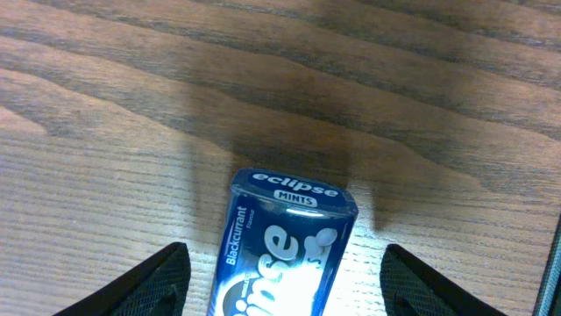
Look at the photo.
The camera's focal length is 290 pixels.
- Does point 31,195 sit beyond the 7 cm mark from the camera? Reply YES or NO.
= YES.
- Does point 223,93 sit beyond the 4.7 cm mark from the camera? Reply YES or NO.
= YES.
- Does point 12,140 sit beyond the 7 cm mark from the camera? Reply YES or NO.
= YES.
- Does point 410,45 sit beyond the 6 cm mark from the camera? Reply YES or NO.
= YES.
